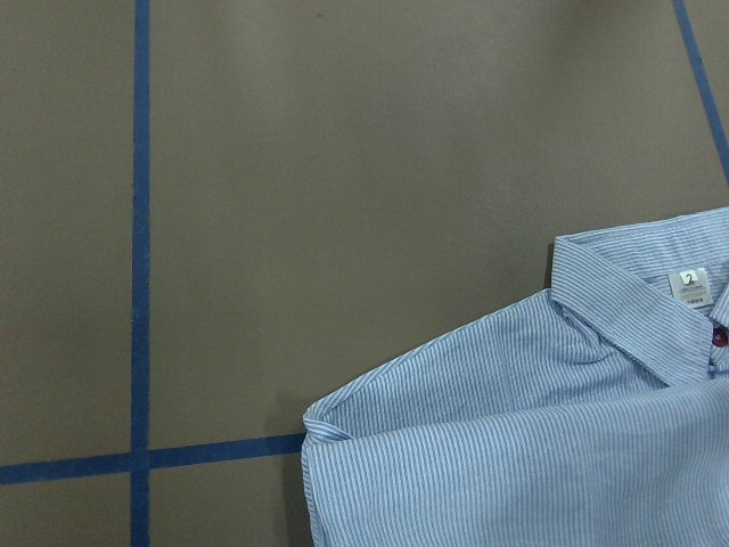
Which is the more faraway one, the surface at x=22, y=253 or the surface at x=235, y=24?

Probably the surface at x=235, y=24.

Is the surface at x=301, y=202 more in the foreground than the surface at x=65, y=455? True or false?

false

Work out how far the surface at x=316, y=307 is from the camera's viewpoint. I need it in cm.

That's 31.3 centimeters.

Please tell me the depth of the surface at x=230, y=452 as seen from the camera. I need it in cm.

The depth is 28.7 centimeters.

From the camera, how far is the surface at x=711, y=483 (cm)?

Somewhere near 28.6 centimeters.

How far apart are the surface at x=316, y=307 and the surface at x=230, y=452 in real space, point to point (cm)?

They're about 9.3 centimeters apart.

